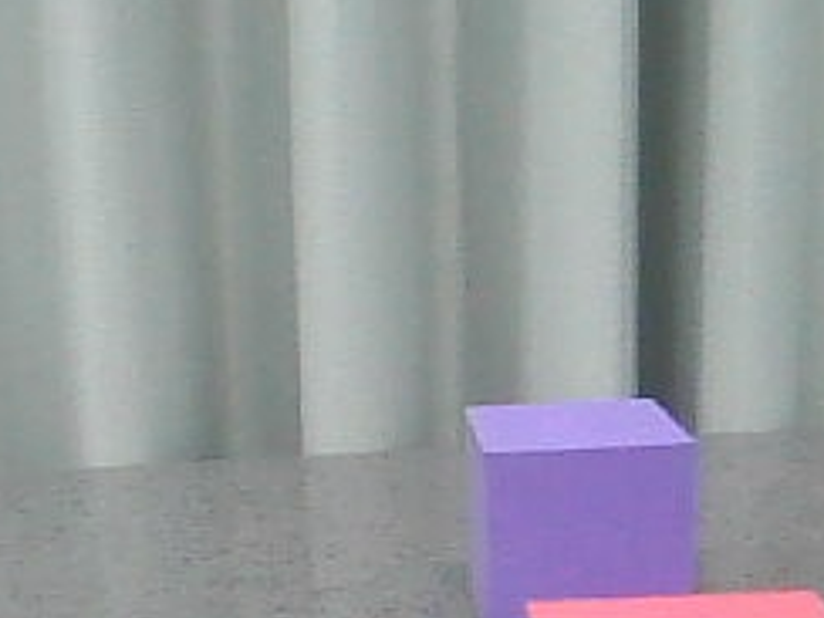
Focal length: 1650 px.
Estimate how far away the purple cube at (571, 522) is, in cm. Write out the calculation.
Actual size ≈ 6.5 cm
Edges: (470, 525), (696, 519)
Size in pixels = √((696 − 470)² + (525 − 519)²) = 226 px
Distance from the camera = focal length × actual size / size in pixels = 1650 × 6.5 / 226 = 47.5 cm
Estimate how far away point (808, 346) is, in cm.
74.3
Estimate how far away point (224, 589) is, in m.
0.552
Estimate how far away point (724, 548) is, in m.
0.571
